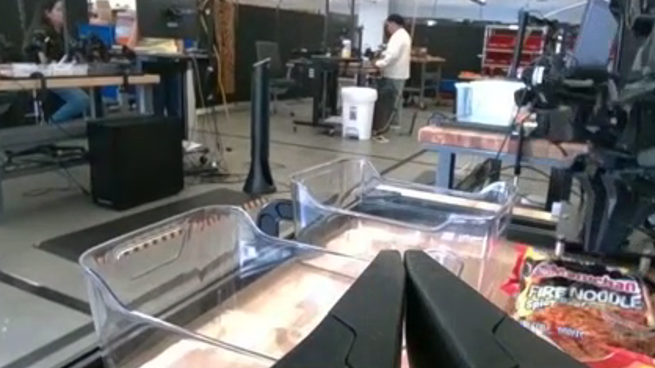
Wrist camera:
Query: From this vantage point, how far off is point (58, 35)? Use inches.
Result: 147.3
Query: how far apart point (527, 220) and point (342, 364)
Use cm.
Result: 77.7
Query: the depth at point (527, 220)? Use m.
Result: 0.772
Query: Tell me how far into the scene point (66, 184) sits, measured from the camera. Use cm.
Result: 391.8
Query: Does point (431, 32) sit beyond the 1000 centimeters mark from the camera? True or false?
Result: false
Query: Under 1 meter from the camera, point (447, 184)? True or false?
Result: false
